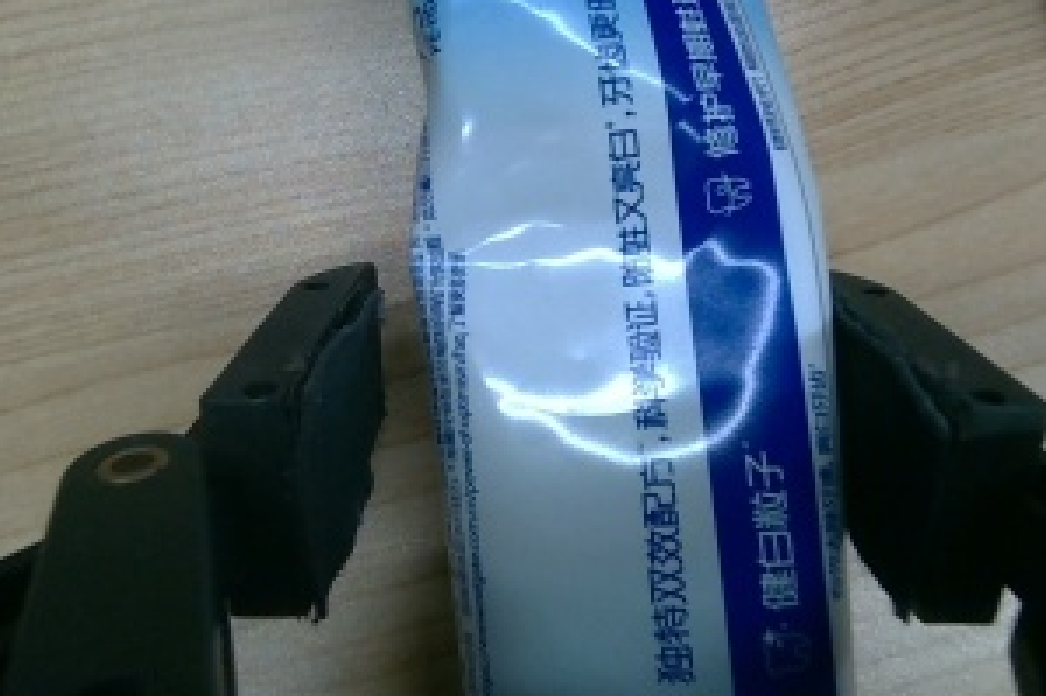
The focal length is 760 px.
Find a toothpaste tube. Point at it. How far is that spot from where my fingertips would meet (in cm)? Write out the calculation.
Where the fingertips would meet: at (576, 327), depth ≈ 11.4 cm
Toothpaste tube: at (620, 246), depth ≈ 8.0 cm
Ahead = object depth - fingertip depth = 8.0 - 11.4 = -3.4 cm
Right of the fingertips ≈ 0.2 cm
Down from the fingertips ≈ -1.1 cm
Distance = sqrt(ahead^2 + right^2 + down^2) = sqrt((-3.4)^2 + 0.2^2 + (-1.1)^2) = 3.6 cm
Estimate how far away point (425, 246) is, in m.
0.084
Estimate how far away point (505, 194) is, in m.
0.082
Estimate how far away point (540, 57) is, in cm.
8.4
